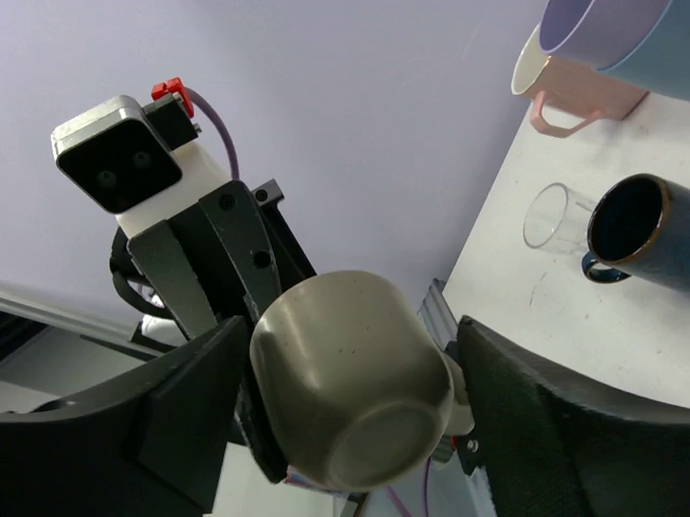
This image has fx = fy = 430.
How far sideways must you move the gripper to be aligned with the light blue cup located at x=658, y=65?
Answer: I'd say 210 mm to the right.
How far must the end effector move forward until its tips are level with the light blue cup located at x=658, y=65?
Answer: 208 mm in the pointing direction.
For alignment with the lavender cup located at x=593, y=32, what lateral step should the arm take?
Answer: Something like 158 mm to the right.
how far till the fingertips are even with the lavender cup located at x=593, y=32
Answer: About 210 mm along the axis.
